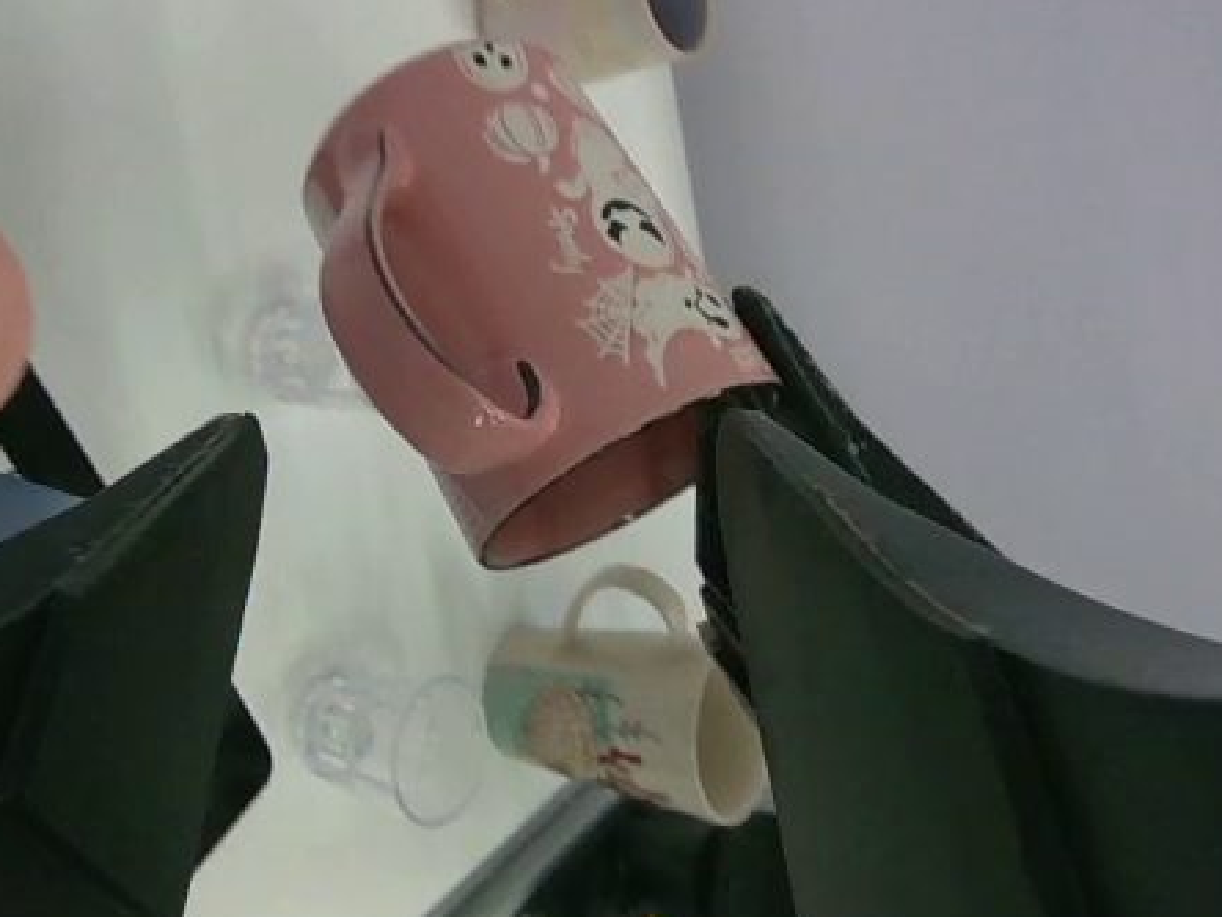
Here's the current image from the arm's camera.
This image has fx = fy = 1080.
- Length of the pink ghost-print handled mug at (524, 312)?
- I'd say 13.2 cm.
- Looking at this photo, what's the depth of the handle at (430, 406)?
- The camera is 21.6 cm from the handle at (430, 406).
